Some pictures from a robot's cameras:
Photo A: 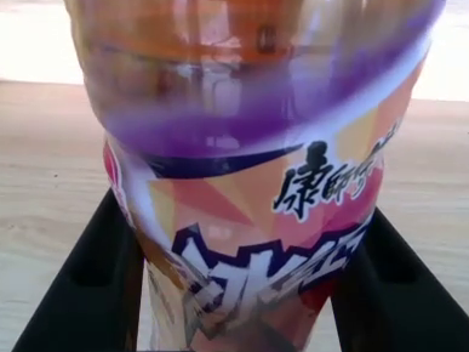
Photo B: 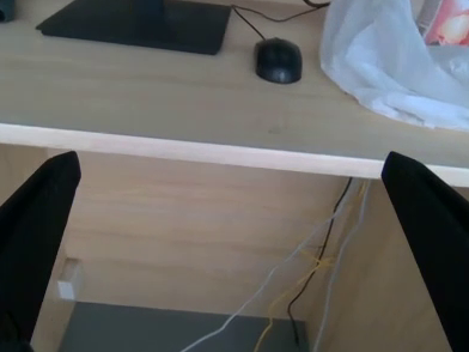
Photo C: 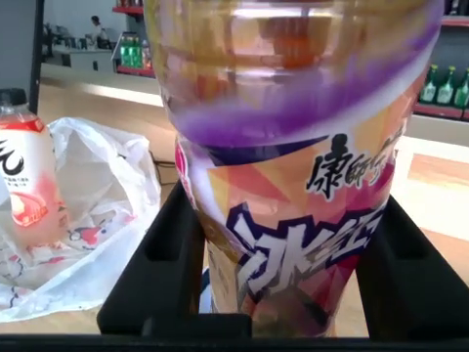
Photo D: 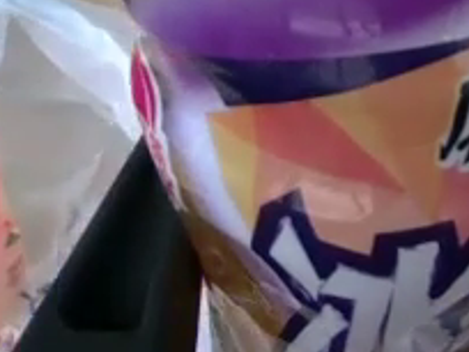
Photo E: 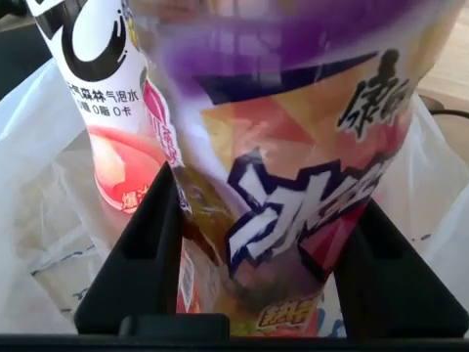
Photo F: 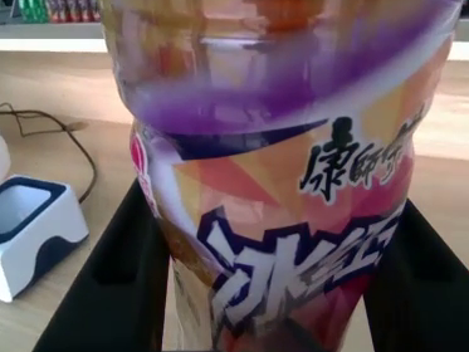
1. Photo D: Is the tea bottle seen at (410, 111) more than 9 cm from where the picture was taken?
Nope.
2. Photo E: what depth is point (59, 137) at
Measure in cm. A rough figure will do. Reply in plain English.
Seen from the camera, point (59, 137) lies at a depth of 19 cm.
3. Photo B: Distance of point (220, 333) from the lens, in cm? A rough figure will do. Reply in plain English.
The distance between the lens and point (220, 333) is 114 cm.
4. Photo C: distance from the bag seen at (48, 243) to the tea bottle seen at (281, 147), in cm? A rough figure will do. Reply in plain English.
The straight-line distance between the bag seen at (48, 243) and the tea bottle seen at (281, 147) is 48 cm.
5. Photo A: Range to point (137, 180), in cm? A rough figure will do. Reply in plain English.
The range from the camera to point (137, 180) is 8 cm.
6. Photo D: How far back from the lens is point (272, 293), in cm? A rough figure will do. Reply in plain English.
From where the picture was taken, point (272, 293) is about 8 cm away.
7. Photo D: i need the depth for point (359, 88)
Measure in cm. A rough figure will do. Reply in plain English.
Point (359, 88) has a depth from the camera of 6 cm.
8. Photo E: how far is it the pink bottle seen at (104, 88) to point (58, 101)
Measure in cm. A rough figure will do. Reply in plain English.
Measured in 3D, the distance from the pink bottle seen at (104, 88) to point (58, 101) is 8 cm.
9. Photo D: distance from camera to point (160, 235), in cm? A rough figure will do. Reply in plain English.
The camera is separated from point (160, 235) by 10 cm.
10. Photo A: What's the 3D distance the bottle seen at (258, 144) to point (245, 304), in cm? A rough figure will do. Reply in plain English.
The vector from the bottle seen at (258, 144) to point (245, 304) has a length of 4 cm.
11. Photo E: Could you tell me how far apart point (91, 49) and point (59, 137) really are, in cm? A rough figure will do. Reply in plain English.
The straight-line distance between point (91, 49) and point (59, 137) is 10 cm.
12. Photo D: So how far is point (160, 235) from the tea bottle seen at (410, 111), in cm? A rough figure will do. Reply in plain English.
In the real scene, point (160, 235) and the tea bottle seen at (410, 111) are separated by 4 cm, point to point.
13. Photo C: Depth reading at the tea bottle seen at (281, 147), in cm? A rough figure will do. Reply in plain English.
The tea bottle seen at (281, 147) is at a depth of 6 cm.
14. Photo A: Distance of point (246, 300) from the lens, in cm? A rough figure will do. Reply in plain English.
Relative to the camera, point (246, 300) sits at a depth of 8 cm.
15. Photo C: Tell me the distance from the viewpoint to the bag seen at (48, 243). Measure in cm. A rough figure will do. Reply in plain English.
Seen from the camera, the bag seen at (48, 243) lies at a depth of 45 cm.
